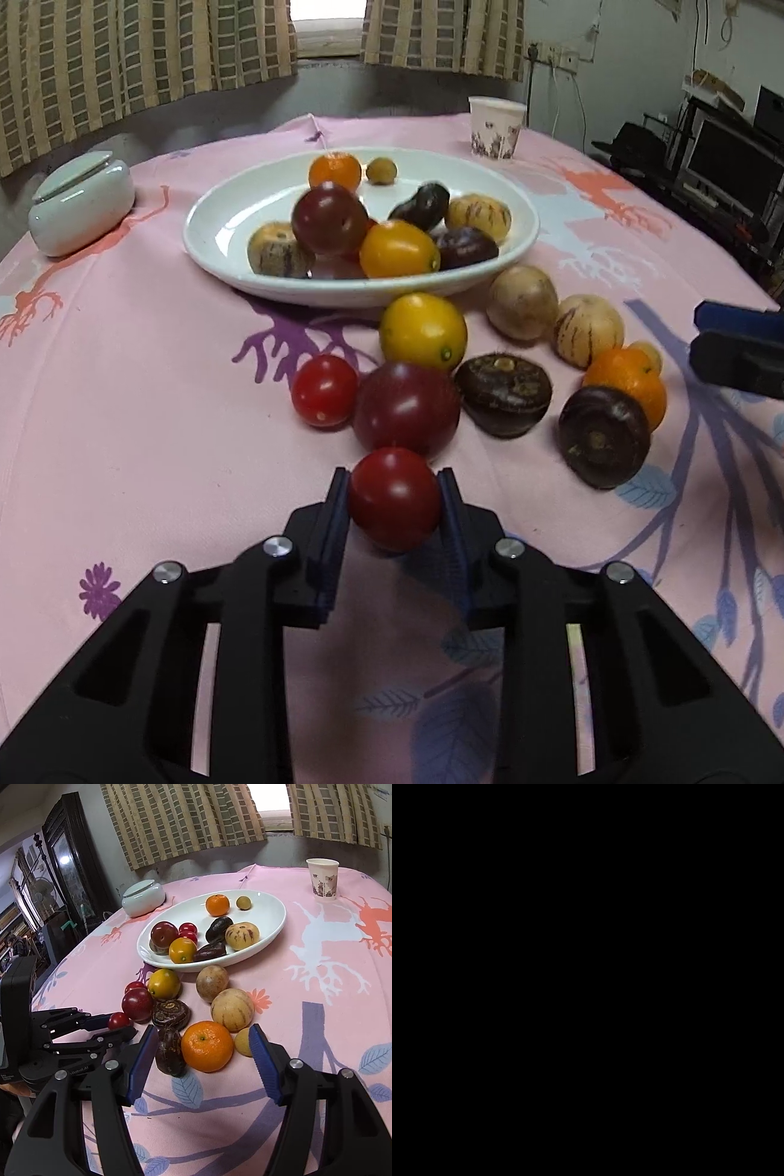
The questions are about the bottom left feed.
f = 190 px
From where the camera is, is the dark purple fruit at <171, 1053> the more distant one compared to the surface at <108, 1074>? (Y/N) Y
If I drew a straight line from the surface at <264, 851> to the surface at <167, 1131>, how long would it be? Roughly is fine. 44 inches
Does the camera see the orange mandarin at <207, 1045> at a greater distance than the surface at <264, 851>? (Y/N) N
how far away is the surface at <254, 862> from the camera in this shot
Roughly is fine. 33 inches
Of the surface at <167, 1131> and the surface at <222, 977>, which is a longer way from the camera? the surface at <222, 977>
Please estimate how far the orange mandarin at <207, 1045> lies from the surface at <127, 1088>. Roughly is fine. 3 inches
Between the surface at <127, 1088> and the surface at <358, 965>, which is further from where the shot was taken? the surface at <358, 965>
